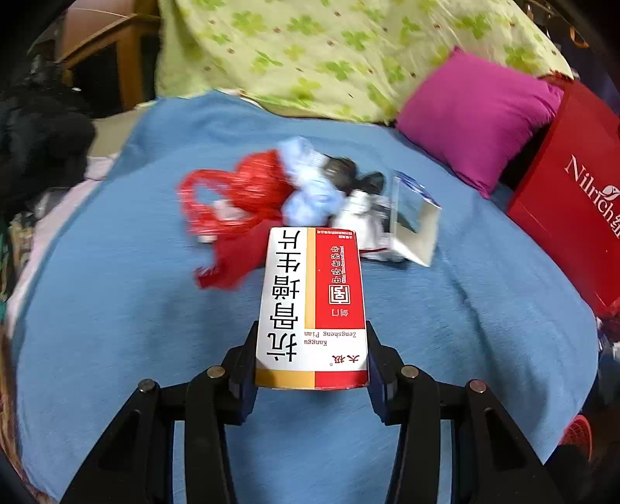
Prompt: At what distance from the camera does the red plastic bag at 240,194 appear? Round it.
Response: 17 cm

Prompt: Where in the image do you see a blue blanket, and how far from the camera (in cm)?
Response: 116,310, 16 cm

